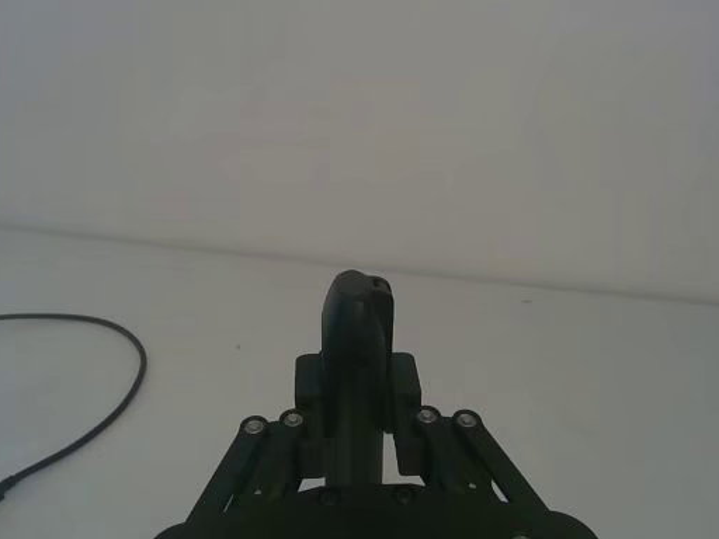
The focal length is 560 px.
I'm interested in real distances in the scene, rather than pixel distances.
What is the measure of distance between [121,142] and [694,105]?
0.547 meters

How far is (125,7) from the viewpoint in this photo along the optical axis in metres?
0.503

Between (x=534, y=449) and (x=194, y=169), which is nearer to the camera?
(x=534, y=449)

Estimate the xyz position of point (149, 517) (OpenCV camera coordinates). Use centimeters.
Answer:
(-12.7, 15.0, 32.8)

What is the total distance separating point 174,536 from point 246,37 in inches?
19.08

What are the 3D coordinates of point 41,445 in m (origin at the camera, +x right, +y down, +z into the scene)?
(-0.218, 0.121, 0.367)

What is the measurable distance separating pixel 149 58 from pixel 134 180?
0.448ft

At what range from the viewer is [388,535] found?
0.104m

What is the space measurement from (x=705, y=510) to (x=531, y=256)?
0.908ft

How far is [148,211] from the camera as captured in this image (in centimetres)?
61.2

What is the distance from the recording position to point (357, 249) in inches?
23.38

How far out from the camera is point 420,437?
0.147 metres

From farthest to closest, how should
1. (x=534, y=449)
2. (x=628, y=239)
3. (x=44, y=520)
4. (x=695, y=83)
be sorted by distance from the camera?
(x=628, y=239) > (x=695, y=83) > (x=534, y=449) > (x=44, y=520)

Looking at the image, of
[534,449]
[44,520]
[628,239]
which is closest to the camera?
[44,520]

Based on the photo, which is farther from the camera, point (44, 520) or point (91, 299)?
point (91, 299)

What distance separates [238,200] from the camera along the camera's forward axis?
0.588 m

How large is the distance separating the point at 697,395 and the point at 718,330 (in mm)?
98

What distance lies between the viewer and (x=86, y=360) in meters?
0.439

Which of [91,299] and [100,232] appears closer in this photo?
[91,299]

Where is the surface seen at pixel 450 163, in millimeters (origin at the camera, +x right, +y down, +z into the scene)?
(86, -102, 535)

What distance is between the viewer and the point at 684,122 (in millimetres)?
486

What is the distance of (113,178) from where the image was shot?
0.598m

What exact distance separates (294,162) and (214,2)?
0.164 metres
